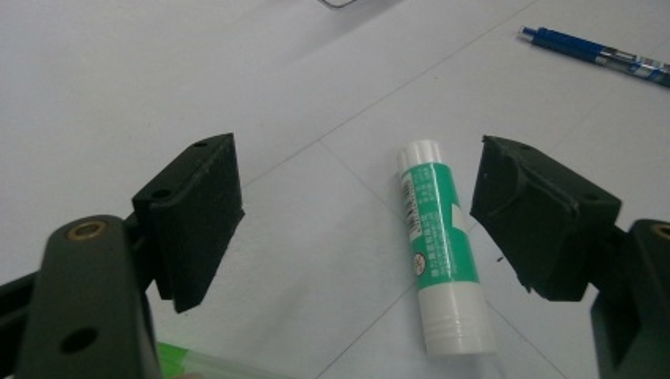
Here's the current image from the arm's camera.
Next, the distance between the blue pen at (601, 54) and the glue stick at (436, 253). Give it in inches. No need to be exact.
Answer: Straight line: 8 in.
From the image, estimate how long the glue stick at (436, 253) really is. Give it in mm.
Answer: That's around 94 mm.
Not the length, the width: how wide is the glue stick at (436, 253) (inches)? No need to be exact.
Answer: It measures about 1 in.
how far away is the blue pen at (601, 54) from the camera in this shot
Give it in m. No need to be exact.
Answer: Roughly 0.24 m from the viewpoint.
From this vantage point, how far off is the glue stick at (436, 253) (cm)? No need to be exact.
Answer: 14 cm from the camera.
